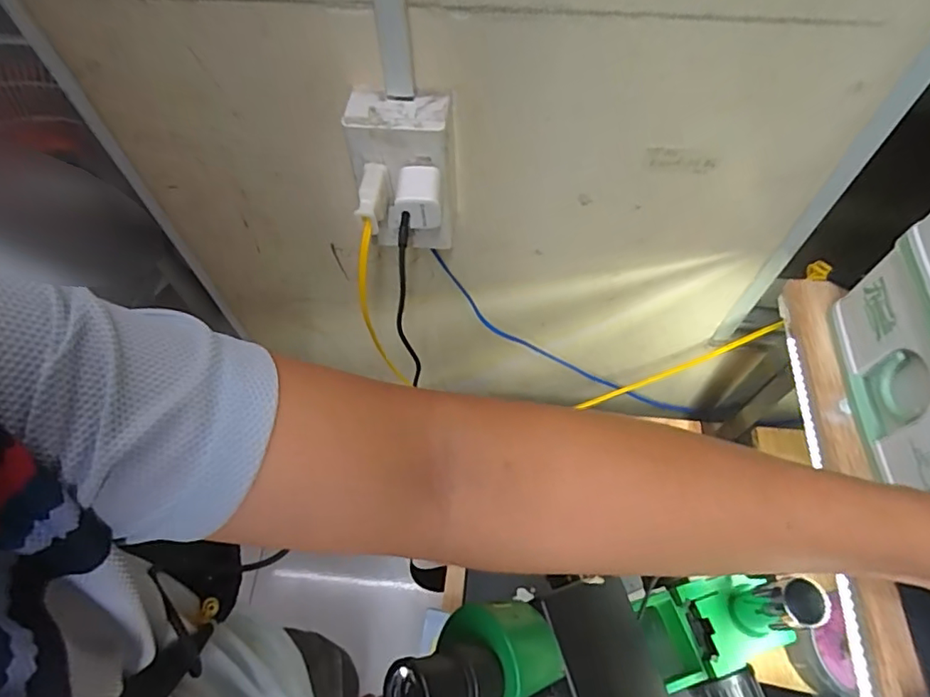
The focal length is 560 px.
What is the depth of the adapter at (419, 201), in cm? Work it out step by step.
Edges: (416, 165), (416, 229)
True span ≈ 4.6 cm
Apparent span = 229 - 165 = 64 px
Depth = focal length × true span / apparent span = 560 × 4.6 / 64 = 40.2 cm
